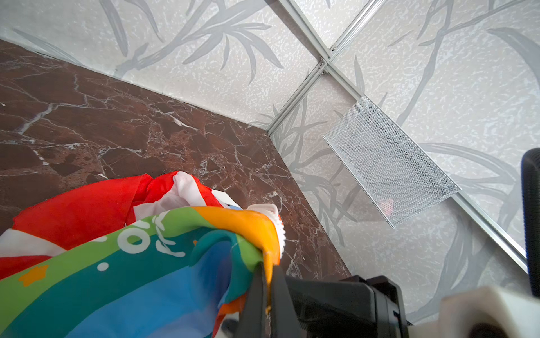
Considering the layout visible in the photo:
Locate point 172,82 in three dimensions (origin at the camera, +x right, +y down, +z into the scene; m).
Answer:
(-0.289, -0.240, 0.570)

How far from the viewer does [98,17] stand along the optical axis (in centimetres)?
40.2

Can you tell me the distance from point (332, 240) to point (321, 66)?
65.6 cm

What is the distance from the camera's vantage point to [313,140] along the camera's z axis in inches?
32.16

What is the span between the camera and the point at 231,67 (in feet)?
2.054

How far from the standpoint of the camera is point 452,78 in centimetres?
55.6

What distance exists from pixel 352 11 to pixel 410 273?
0.849m

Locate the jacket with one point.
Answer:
(146, 263)

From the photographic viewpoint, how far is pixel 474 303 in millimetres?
76

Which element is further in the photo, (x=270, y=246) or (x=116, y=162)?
(x=116, y=162)

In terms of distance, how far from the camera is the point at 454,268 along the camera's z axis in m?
0.525

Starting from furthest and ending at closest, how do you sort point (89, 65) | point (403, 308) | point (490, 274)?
point (490, 274)
point (89, 65)
point (403, 308)

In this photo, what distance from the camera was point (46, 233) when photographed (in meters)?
0.201

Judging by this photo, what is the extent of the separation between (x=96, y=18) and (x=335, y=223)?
864 mm

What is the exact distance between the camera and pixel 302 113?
33.84 inches

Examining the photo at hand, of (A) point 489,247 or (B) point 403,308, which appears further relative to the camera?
(A) point 489,247

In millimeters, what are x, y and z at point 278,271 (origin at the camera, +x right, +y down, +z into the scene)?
(4, 43, 85)

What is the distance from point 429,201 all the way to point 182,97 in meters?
0.776
